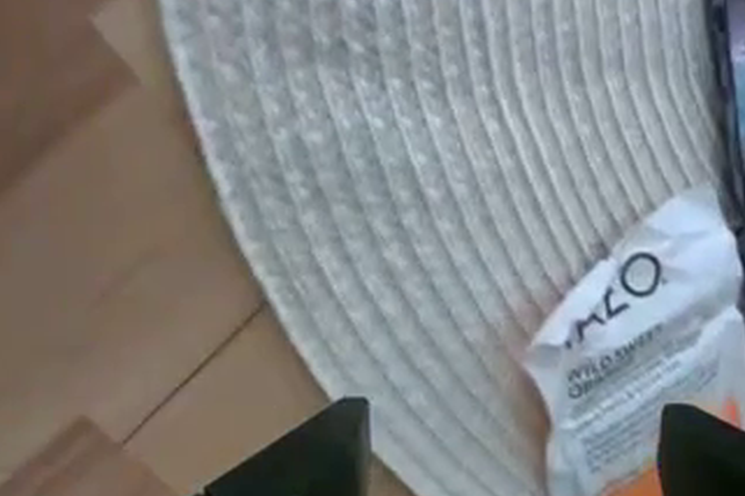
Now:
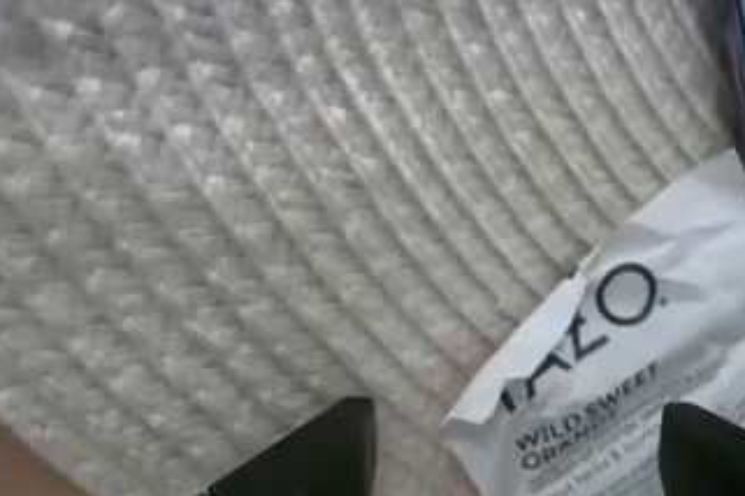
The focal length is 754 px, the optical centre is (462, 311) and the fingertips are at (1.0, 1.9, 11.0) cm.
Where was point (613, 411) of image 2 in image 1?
[631, 358]
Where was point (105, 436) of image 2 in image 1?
[324, 324]
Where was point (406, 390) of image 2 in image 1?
[507, 326]
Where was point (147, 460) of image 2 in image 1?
[344, 348]
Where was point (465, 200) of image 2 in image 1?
[560, 196]
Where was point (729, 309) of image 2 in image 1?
[706, 293]
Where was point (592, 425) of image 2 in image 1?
[617, 367]
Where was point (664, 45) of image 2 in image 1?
[684, 111]
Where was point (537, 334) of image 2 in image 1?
[586, 295]
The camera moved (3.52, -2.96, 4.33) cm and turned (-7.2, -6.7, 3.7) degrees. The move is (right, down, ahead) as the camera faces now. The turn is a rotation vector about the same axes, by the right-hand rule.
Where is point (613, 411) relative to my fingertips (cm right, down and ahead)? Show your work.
Same point in image 1: (631, 358)
Lens distortion: small
Corrected for the turn = (631, 358) rotated by (7.2, 6.7, -3.7) degrees = (727, 249)
Shift in y = 249 − 411 = -162 px
Pixels from centre = 249 − 311 = -62 px
Depth = (focal length × move down − pixels from centre × move ahead) ÷ shift = (754 × (-2.96) − (-62) × 4.33) ÷ (-162) = (-2231.84 − (-268.46)) ÷ (-162) = -1963.38 ÷ (-162) = 12.1 cm
Right of the camera = (x − centre x) × depth ÷ focal length = (613 − 462) × 12.1 ÷ 754 = 2.4 cm
Down from the camera = (y − centre y) × depth ÷ focal length = (411 − 311) × 12.1 ÷ 754 = 1.6 cm
Offset = (right, down, depth) − fingertips = (2.4, 1.6, 12.1) − (1.0, 1.9, 11.0) = (1.4, -0.3, 1.1) cm
Between the fingers? maybe
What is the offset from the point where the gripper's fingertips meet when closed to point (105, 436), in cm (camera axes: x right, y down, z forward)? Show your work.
Same point in image 1: (324, 324)
Lens distortion: small
Corrected for the turn = (324, 324) rotated by (7.2, 6.7, -3.7) degrees = (411, 235)
Shift in x = 411 − 105 = 306 px
Pixels from centre = 411 − 462 = -51 px
Depth = (focal length × move right − pixels from centre × move ahead) ÷ shift = (754 × 3.52 − (-51) × 4.33) ÷ 306 = (2654.08 − (-220.83)) ÷ 306 = 2874.91 ÷ 306 = 9.4 cm
Right of the camera = (x − centre x) × depth ÷ focal length = (105 − 462) × 9.4 ÷ 754 = -4.5 cm
Down from the camera = (y − centre y) × depth ÷ focal length = (436 − 311) × 9.4 ÷ 754 = 1.6 cm
Offset = (right, down, depth) − fingertips = (-4.5, 1.6, 9.4) − (1.0, 1.9, 11.0) = (-5.5, -0.3, -1.6) cm
Between the fingers? no
